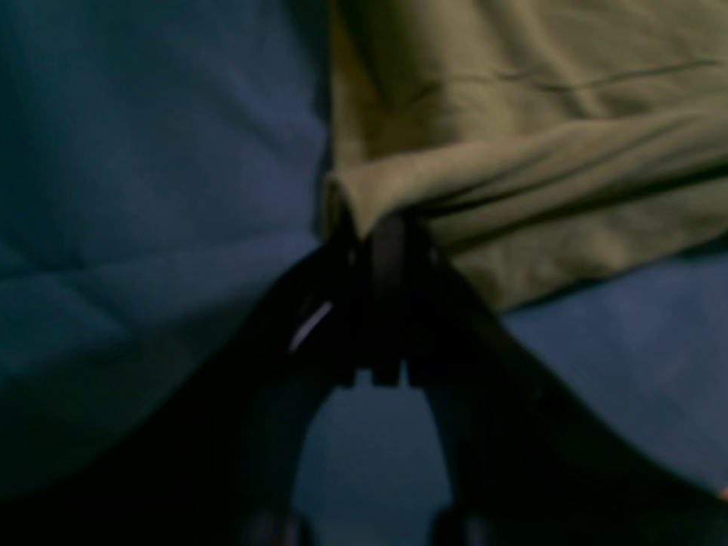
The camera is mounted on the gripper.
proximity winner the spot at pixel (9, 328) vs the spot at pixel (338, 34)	spot at pixel (9, 328)
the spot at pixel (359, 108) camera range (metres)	0.17
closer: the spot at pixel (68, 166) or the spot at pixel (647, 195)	spot at pixel (68, 166)
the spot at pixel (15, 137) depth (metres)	0.16
